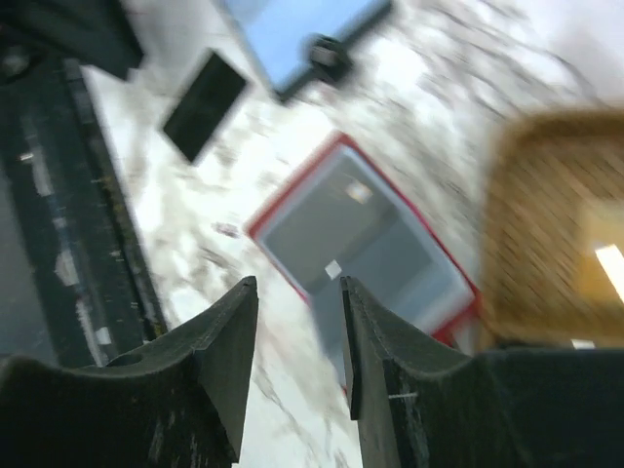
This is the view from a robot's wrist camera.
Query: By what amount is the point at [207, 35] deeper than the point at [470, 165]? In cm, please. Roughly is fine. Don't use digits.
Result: seven centimetres
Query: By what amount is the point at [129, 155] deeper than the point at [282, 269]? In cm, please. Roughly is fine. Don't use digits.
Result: seven centimetres
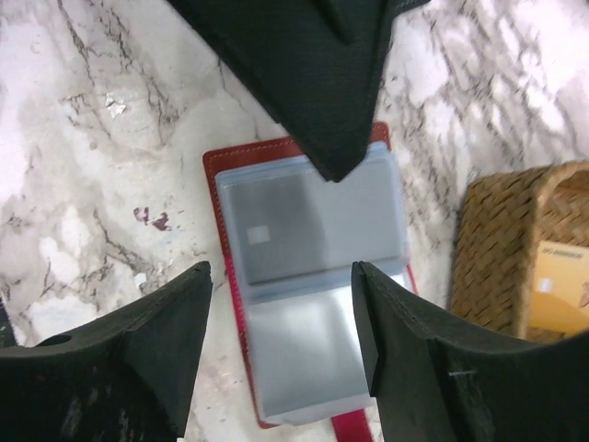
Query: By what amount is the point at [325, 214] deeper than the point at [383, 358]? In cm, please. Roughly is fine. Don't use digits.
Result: nine centimetres
